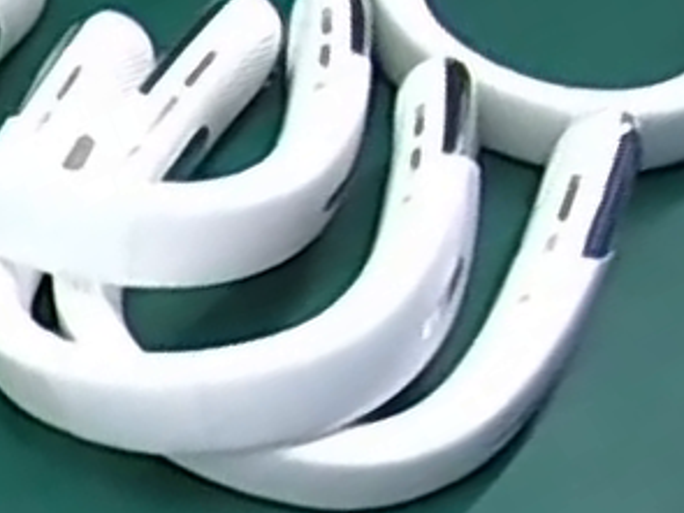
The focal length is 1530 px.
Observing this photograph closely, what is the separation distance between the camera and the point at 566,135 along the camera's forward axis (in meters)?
0.636

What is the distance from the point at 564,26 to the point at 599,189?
0.196 m

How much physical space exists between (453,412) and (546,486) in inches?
2.20

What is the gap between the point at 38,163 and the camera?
1.871ft

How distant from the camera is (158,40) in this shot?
0.666 metres

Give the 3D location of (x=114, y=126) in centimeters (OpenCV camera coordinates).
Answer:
(-9.1, -5.2, 61.1)

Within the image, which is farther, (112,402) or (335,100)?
(335,100)

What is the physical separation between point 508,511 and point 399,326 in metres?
0.092

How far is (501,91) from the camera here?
2.110 ft

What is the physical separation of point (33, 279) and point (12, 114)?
0.080 metres

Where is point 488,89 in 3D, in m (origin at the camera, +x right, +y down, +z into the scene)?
(0.057, -0.067, 0.641)

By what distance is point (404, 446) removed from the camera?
54.5 cm

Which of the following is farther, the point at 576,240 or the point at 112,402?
the point at 576,240

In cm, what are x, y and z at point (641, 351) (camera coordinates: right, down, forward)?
(11.5, 3.8, 63.1)

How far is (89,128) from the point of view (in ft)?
1.999

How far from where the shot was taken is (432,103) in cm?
60.4

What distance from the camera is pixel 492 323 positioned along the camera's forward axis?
580 millimetres

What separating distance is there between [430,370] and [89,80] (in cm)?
19.0

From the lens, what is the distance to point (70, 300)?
0.568 metres

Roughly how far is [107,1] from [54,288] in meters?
0.169
